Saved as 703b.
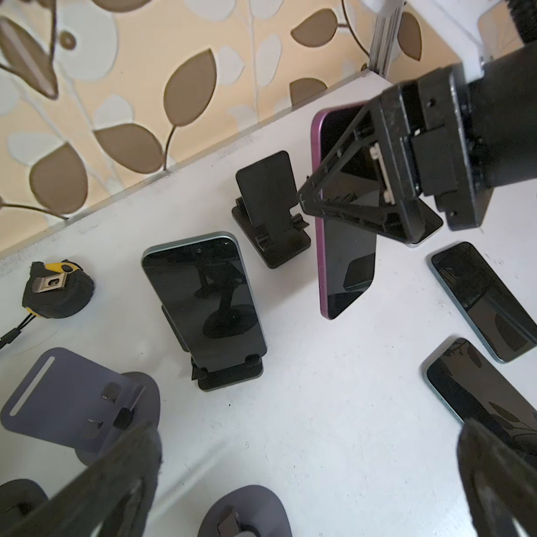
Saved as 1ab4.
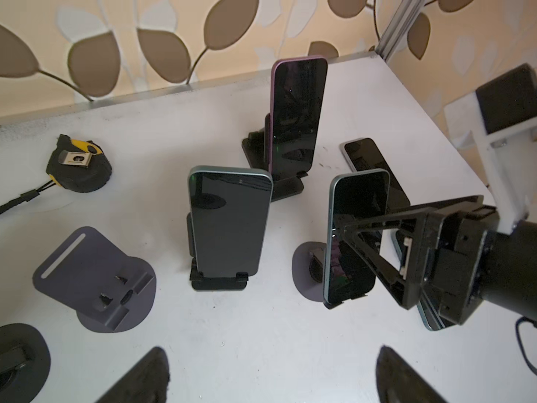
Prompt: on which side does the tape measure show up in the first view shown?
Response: left

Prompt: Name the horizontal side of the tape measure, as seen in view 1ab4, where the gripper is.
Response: right

